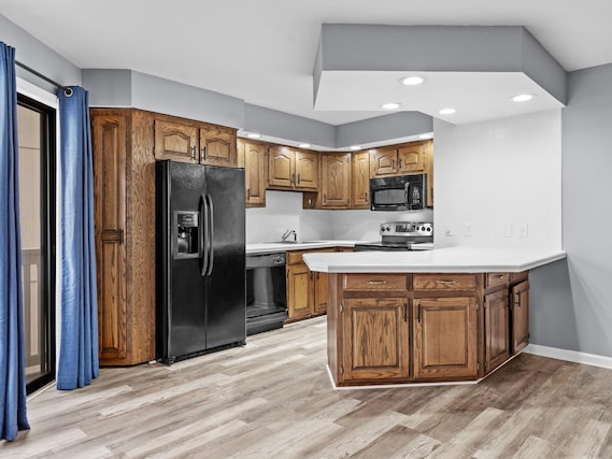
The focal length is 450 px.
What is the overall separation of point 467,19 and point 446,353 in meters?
2.16

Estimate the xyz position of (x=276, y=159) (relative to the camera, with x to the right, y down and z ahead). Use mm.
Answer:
(-344, -829, 5308)

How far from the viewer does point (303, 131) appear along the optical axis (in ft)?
17.7

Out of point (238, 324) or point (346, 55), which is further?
point (238, 324)

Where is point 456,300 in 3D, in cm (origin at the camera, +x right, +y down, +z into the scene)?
(103, 49, 304)

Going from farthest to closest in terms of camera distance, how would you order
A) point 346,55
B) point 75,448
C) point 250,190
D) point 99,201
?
point 250,190, point 99,201, point 346,55, point 75,448

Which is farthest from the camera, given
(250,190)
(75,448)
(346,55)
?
(250,190)

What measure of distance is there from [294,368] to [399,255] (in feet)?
4.02

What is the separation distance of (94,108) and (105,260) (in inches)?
48.4

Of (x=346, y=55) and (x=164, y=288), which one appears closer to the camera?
(x=346, y=55)

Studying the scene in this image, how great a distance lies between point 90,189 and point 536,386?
3.52 meters

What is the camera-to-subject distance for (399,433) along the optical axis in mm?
2434

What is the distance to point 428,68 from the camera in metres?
2.79

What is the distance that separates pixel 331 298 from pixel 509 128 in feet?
7.72

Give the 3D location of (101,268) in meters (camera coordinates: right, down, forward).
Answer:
(-1.65, 0.31, 3.64)

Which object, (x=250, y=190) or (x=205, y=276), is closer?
(x=205, y=276)

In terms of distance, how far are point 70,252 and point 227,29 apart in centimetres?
189

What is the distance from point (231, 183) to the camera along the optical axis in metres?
4.10

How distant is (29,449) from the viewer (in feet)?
7.69

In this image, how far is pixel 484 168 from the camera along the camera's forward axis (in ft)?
13.8

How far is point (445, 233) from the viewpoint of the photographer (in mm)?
4522

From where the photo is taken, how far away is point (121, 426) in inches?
102

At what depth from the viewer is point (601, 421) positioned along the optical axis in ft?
8.35
